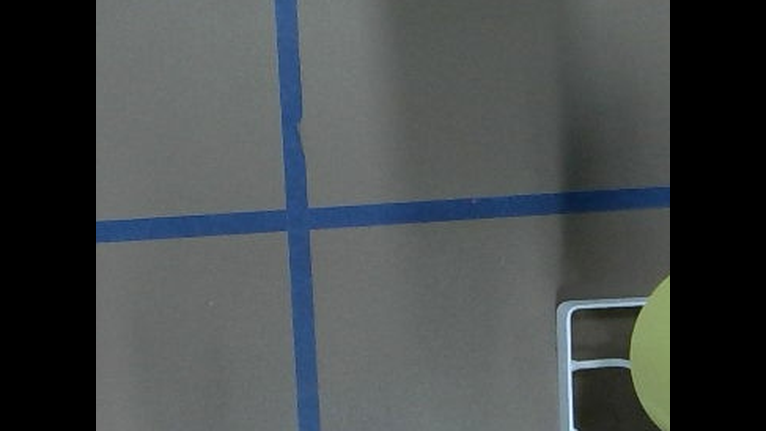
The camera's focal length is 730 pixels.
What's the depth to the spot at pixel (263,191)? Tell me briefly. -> 0.328 metres, roughly.
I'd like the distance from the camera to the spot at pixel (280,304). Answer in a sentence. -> It's 0.328 metres away.
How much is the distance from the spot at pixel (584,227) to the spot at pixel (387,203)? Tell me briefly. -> About 0.092 metres, straight-line.
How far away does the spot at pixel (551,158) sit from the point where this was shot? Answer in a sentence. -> It's 0.340 metres away.
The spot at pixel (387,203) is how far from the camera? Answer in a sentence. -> It's about 0.333 metres away.
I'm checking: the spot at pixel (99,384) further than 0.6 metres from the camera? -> No
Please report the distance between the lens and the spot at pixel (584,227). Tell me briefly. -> 0.342 metres or so.
